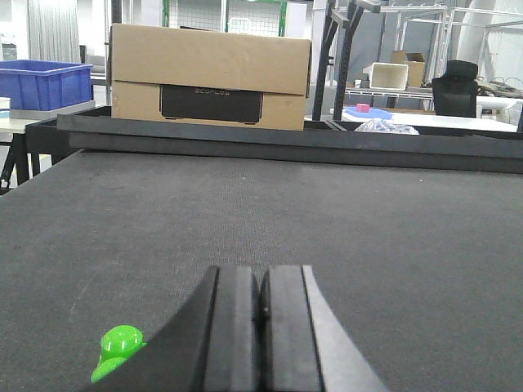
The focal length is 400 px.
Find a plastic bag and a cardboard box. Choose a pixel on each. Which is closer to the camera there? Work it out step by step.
Plastic bag: at (378, 126), depth ≈ 172.7 cm
Cardboard box: at (181, 75), depth ≈ 93.3 cm
Depths: 93.3 < 172.7
Closer to the camera: cardboard box
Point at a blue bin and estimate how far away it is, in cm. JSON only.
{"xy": [37, 85], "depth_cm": 143.2}
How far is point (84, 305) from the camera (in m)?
0.39
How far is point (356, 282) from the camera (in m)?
0.46
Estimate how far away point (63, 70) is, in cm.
154.4
